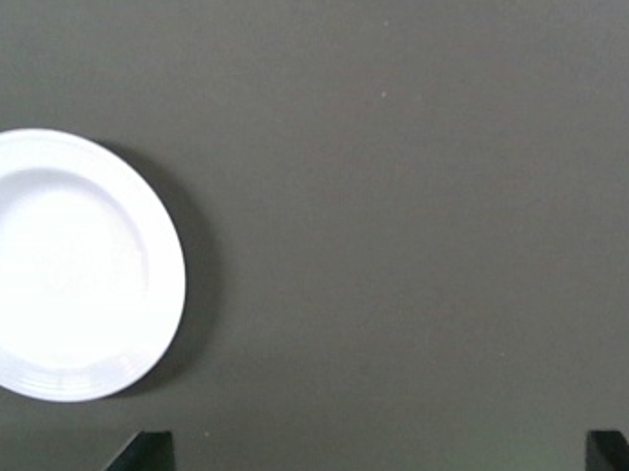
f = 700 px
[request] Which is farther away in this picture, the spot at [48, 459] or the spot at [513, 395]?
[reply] spot at [48, 459]
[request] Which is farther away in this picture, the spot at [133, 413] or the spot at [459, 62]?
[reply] spot at [133, 413]
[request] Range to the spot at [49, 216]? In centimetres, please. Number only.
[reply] 59.7
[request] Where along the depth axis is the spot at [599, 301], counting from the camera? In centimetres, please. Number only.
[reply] 53.2
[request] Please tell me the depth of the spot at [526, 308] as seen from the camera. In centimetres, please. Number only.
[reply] 54.5
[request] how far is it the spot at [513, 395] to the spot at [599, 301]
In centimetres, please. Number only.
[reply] 10.4
